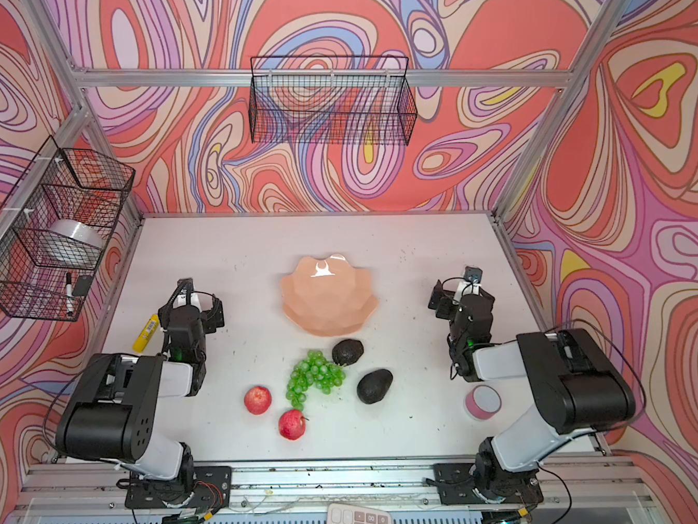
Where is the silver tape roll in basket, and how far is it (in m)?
(65, 236), 0.701 m
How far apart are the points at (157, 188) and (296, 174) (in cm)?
44.2
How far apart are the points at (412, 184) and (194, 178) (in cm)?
67.4
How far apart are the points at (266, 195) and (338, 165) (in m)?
0.25
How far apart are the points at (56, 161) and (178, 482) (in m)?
0.68
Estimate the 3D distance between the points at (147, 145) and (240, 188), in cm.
29.3
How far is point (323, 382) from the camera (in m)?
0.85
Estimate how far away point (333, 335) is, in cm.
90.9
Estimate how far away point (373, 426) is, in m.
0.83
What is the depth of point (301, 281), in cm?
103.1
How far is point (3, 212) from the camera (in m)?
0.71
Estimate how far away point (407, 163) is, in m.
1.15
